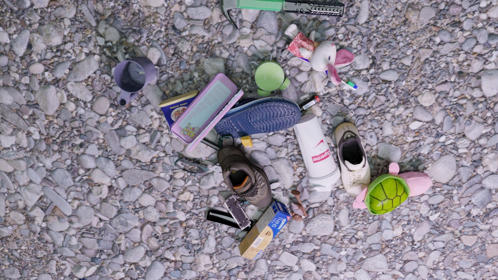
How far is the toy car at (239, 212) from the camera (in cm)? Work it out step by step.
Opposite edges: (229, 197), (249, 226)
Actual span parallel to the image plane ≈ 11.4 cm
Span in the image = √((249 - 229)² + (226 - 197)²) = 35 px
Focal length ≈ 360 px
Depth = focal length · actual span / span in the image = 360 · 11.4 / 35 = 117.3 cm
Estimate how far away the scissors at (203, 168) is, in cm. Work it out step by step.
Opposite edges: (174, 164), (234, 139)
Actual span parallel to the image plane ≈ 19.2 cm
Span in the image = √((234 - 174)² + (164 - 139)²) = 65 px
Depth = focal length · actual span / span in the image = 360 · 19.2 / 65 = 106.3 cm
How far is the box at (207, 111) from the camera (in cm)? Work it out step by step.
Opposite edges: (232, 81), (180, 138)
Actual span parallel to the image plane ≈ 20.3 cm
Span in the image = √((232 - 180)² + (138 - 81)²) = 77 px
Depth = focal length · actual span / span in the image = 360 · 20.3 / 77 = 94.9 cm
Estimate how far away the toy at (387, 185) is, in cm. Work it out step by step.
Opposite edges: (352, 206), (431, 179)
Actual span parallel to the image plane ≈ 24.4 cm
Span in the image = √((431 - 352)² + (206 - 179)²) = 83 px
Depth = focal length · actual span / span in the image = 360 · 24.4 / 83 = 105.8 cm
